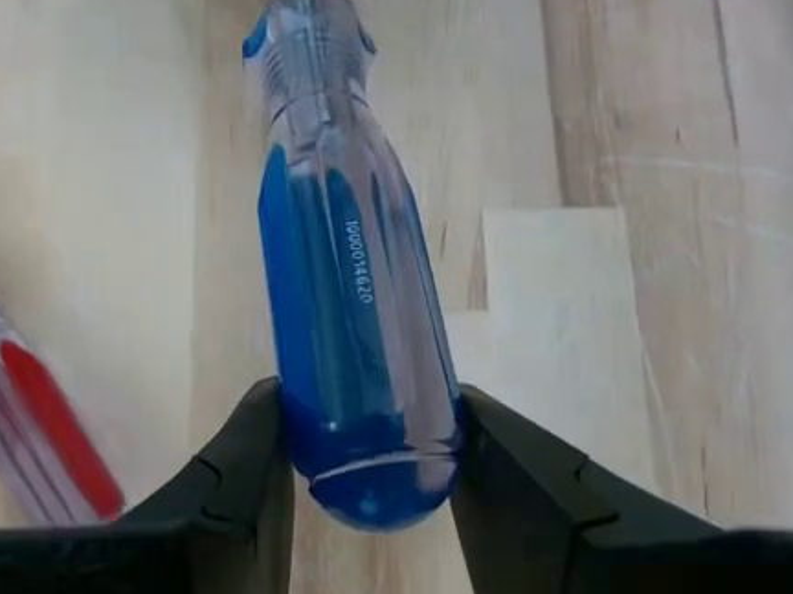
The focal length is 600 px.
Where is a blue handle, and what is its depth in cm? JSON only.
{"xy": [360, 444], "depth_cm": 8.6}
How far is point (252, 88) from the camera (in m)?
0.19
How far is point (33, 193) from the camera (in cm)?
18.9
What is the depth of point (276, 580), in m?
0.07
